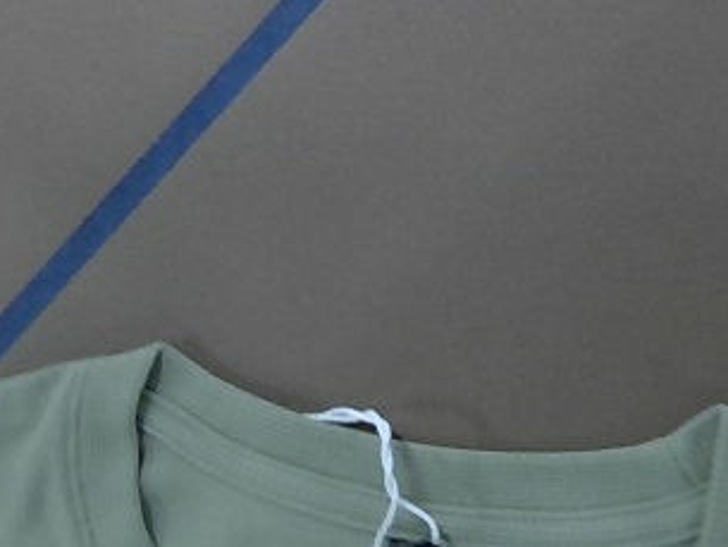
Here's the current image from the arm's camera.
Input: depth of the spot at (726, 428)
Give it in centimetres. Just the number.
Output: 28.1
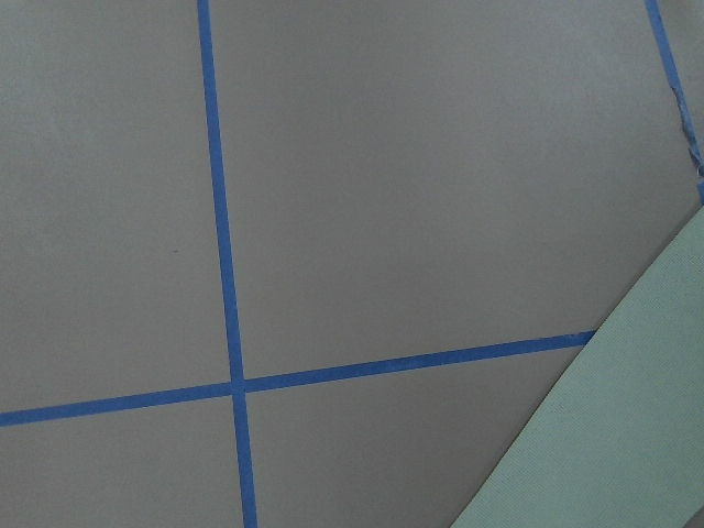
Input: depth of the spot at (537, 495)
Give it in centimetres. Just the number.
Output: 38.1
